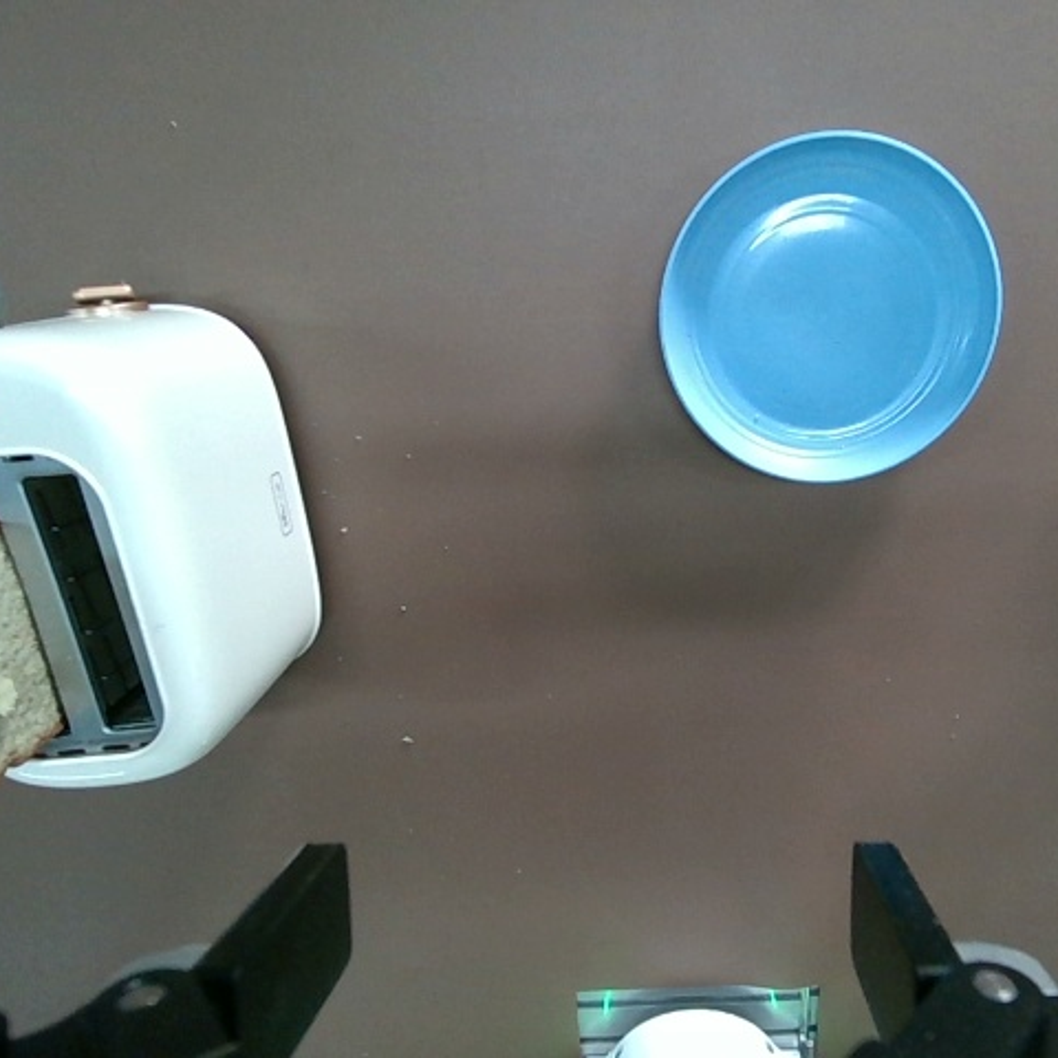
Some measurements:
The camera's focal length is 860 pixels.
With x increasing rightward, is the step dx from the image centre to the blue plate located at (834, 305) positive? Yes
After a top-bottom mirror of this image, would the white toaster sit in the left or right half? Left
